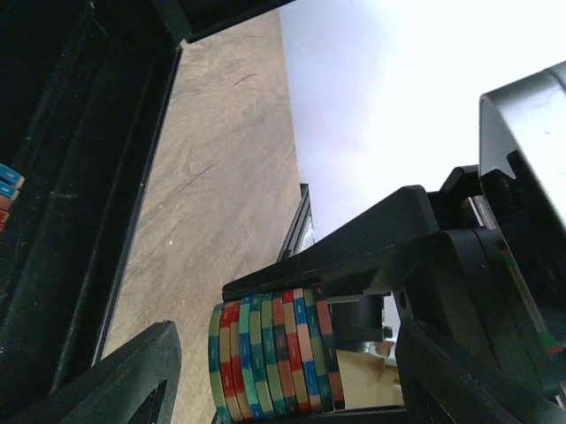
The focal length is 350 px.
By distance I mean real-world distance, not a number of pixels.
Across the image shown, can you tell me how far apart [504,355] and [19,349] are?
16.3 cm

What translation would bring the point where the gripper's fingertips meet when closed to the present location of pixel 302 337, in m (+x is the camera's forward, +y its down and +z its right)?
(0.005, 0.001, 0.004)

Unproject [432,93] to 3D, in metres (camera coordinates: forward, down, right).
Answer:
(0.581, -0.206, 0.245)

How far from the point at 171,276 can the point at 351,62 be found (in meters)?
0.487

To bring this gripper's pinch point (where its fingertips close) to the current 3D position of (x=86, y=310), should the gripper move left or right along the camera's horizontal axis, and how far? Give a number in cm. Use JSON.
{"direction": "left", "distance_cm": 8.3}

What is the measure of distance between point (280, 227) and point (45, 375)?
0.407m

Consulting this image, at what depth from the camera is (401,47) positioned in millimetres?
553

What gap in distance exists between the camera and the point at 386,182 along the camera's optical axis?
0.688 metres

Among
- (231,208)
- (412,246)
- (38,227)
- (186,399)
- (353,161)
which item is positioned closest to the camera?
(412,246)

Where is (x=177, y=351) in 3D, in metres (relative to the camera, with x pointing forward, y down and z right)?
(0.092, 0.036, -0.029)

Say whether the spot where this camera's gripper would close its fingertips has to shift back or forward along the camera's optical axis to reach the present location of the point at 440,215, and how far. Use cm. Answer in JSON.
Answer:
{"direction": "forward", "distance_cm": 3.5}

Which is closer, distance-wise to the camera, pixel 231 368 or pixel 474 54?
pixel 231 368

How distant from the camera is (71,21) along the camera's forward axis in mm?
147

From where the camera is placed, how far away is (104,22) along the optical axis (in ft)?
0.568

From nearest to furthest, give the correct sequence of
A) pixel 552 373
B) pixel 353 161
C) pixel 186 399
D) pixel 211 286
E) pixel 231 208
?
pixel 552 373 < pixel 186 399 < pixel 211 286 < pixel 231 208 < pixel 353 161

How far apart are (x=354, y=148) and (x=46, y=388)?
1.991 ft

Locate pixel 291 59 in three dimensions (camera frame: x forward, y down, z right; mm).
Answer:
(594, -268, 8)

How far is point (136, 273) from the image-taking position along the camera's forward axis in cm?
21.0

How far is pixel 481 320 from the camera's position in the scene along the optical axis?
9.3 centimetres

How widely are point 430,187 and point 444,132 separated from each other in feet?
0.376

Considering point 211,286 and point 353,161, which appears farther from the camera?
point 353,161

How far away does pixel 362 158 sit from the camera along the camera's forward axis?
2.197 feet

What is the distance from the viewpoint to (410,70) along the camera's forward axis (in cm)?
56.8

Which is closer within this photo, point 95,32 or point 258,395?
point 258,395

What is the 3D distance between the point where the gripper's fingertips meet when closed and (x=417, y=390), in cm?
3.4

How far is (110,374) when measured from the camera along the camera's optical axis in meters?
0.063

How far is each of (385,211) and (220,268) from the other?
0.234m
